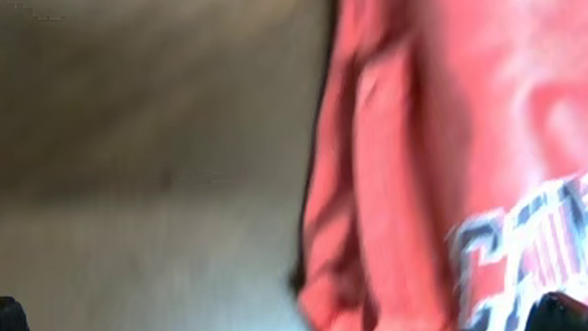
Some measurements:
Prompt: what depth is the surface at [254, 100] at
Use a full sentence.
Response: The depth of the surface at [254, 100] is 23.9 centimeters.

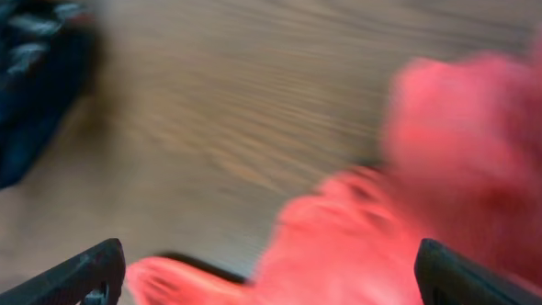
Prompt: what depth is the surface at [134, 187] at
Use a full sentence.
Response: The depth of the surface at [134, 187] is 33.4 centimeters.

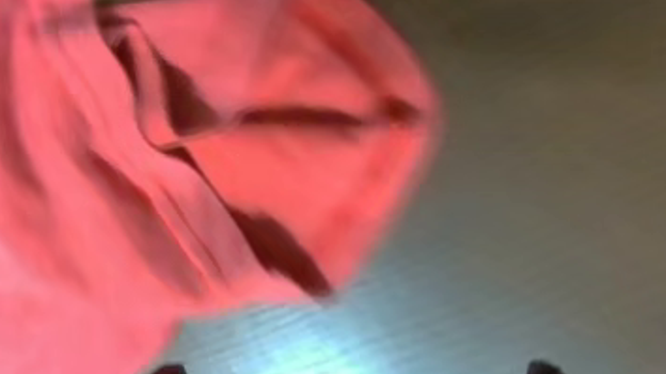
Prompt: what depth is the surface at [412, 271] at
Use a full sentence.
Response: The depth of the surface at [412, 271] is 19.8 centimeters.

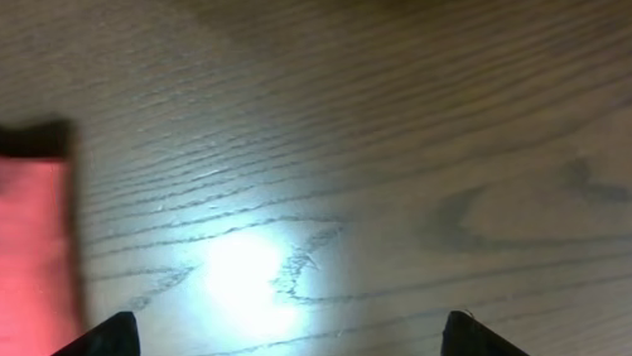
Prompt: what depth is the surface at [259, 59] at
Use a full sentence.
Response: The depth of the surface at [259, 59] is 19.1 centimeters.

